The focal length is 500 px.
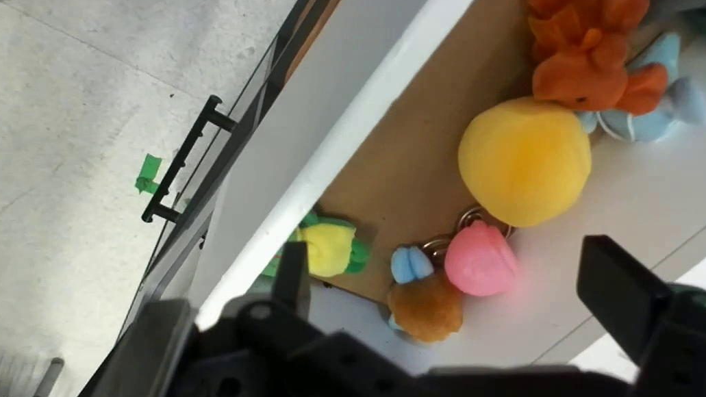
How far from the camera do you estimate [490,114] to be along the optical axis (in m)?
0.262

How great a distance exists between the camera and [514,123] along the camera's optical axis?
0.818ft

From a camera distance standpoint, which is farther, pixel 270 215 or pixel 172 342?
pixel 270 215

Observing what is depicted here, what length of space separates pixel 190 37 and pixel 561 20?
2.204 ft

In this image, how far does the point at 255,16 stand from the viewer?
0.763m

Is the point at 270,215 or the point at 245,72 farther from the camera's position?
the point at 245,72

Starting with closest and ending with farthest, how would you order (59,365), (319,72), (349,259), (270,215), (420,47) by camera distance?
1. (420,47)
2. (270,215)
3. (319,72)
4. (349,259)
5. (59,365)

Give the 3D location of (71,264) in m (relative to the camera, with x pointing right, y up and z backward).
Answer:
(-0.550, -0.130, -1.012)

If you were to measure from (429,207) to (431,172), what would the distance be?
0.028 metres

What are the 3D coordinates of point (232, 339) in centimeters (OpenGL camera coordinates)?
(-2.6, -3.1, -11.0)

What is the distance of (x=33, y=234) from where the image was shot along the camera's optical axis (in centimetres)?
96.9

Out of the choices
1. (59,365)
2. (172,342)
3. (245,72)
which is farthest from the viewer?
(59,365)

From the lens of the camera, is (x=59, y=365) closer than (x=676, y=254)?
No

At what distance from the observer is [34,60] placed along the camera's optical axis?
2.610ft

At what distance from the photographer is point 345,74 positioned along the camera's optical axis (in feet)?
0.710

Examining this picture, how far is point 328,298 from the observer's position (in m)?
0.385

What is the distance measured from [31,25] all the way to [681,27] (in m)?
0.840

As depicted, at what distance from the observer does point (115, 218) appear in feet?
3.134

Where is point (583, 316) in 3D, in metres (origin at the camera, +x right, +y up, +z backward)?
(0.118, -0.061, -0.252)

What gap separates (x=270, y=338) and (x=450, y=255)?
23.6 centimetres

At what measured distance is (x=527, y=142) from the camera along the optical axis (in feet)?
0.803

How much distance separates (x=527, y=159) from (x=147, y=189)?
2.599 feet

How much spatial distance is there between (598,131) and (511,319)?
12.6cm
